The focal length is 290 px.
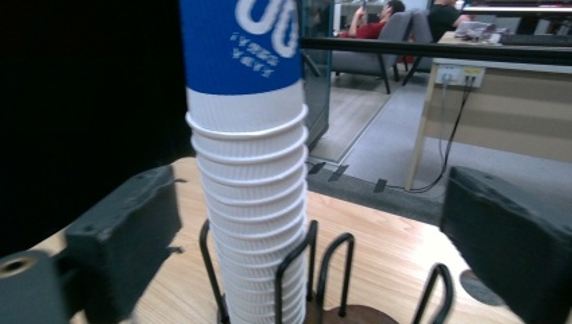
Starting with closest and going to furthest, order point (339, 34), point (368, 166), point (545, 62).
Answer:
point (545, 62) → point (368, 166) → point (339, 34)

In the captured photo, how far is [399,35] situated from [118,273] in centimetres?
339.8

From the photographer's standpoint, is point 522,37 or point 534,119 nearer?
point 534,119

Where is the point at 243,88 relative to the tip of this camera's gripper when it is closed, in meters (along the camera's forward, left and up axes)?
(0.044, 0.031, 0.046)

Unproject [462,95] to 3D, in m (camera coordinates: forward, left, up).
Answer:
(1.251, -0.760, 0.286)

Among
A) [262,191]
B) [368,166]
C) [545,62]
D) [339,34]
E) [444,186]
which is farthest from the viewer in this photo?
[339,34]

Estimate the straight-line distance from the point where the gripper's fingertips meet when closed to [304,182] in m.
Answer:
0.104

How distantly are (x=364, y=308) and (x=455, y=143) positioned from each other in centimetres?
206.8

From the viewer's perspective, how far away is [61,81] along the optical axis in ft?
3.118

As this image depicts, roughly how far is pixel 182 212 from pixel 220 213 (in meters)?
0.294

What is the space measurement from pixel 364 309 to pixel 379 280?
0.057 m

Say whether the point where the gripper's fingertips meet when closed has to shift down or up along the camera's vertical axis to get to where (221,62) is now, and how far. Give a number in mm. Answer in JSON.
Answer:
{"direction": "up", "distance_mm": 57}

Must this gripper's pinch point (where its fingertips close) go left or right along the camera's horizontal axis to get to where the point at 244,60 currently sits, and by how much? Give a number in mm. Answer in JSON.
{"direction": "left", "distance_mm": 29}

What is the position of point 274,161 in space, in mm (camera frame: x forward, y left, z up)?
(179, 6, 0)

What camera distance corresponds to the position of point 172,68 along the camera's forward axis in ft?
4.188

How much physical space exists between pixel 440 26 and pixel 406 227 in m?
3.296

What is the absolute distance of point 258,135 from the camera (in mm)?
168

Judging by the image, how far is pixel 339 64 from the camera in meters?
3.073

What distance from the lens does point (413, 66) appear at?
332.5 centimetres

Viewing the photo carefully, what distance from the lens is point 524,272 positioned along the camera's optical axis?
0.063m

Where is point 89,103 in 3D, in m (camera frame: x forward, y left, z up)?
(1.040, 0.698, 0.209)

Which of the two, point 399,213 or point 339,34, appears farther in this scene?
point 339,34

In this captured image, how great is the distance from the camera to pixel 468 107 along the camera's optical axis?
1.265 meters

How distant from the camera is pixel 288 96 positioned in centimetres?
16.9

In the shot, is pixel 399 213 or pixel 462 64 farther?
pixel 399 213

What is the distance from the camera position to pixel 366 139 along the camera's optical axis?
7.010 ft

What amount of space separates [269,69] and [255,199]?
0.081 meters
